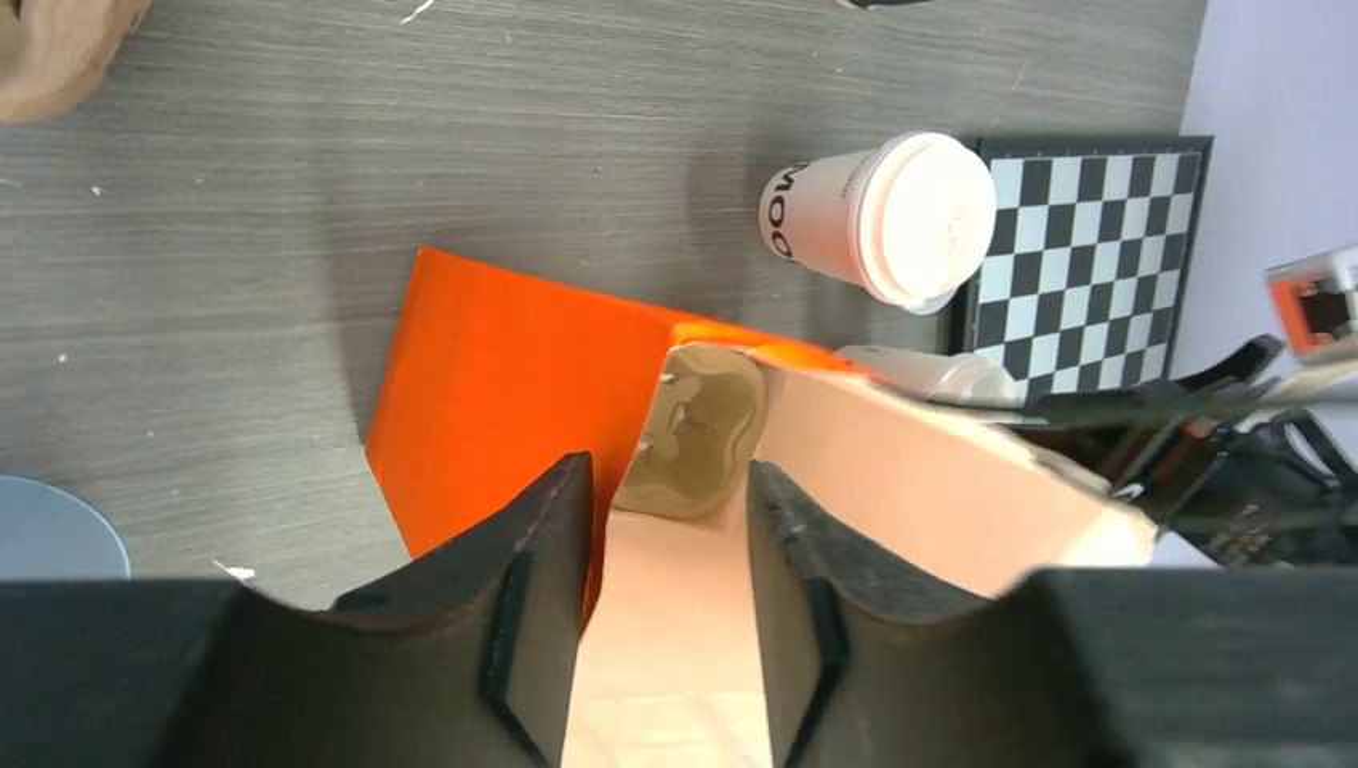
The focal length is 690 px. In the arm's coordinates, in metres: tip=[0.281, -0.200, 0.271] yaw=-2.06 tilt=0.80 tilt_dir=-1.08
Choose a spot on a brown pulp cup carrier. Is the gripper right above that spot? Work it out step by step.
Brown pulp cup carrier: at (63, 36)
Going straight down, the gripper lands at: (431, 326)
Error right in the picture ≈ -0.118 m
Error up in the picture ≈ 0.112 m
Picture right, in the arm's axes = (cos(yaw), sin(yaw)) = (cos(-2.06), sin(-2.06)) = (-0.470, -0.883)
Picture up, in the arm's axes = (-sin(yaw), cos(yaw)) = (0.883, -0.470)
Move = error right × picture right + error up × picture up = -0.118 × (-0.470, -0.883) + 0.112 × (0.883, -0.470) = (0.154, 0.052) m
Goal = tip + move = (0.281, -0.200) + (0.154, 0.052) = (0.435, -0.148) m
Length of the move = √(0.154² + 0.052²) = 0.163 m
Lined up (within 0.02 m)? 0.163 ≥ 0.02, so no
